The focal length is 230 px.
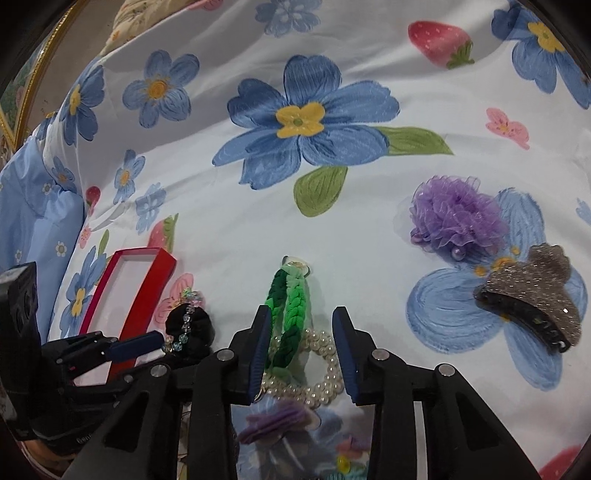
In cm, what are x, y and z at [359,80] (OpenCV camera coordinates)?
(9.4, -27.4, 27.4)

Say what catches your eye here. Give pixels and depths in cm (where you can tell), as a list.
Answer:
- floral bedsheet (259,207): 23.3 cm
- pearl bracelet (325,384)
- green braided bracelet (290,303)
- purple ruffled hair tie (454,214)

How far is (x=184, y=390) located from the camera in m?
0.063

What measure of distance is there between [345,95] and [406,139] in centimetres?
13.0

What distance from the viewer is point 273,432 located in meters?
0.104

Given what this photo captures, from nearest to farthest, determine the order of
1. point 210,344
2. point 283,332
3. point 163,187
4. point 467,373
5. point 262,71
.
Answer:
point 467,373
point 283,332
point 210,344
point 262,71
point 163,187

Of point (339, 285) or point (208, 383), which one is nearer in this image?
point (208, 383)

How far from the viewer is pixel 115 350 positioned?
0.128 meters

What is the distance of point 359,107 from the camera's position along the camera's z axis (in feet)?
0.875

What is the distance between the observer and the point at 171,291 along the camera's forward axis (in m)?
0.229

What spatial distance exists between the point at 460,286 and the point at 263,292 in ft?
0.492

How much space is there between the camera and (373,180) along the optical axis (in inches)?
7.95

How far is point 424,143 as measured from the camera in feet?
0.687

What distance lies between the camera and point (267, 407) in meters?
0.128

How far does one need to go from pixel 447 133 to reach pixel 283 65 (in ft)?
0.891

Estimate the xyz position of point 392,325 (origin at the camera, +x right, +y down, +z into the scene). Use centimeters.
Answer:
(5.8, 4.6, 13.1)

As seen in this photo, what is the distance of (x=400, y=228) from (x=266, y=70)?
1.092 feet
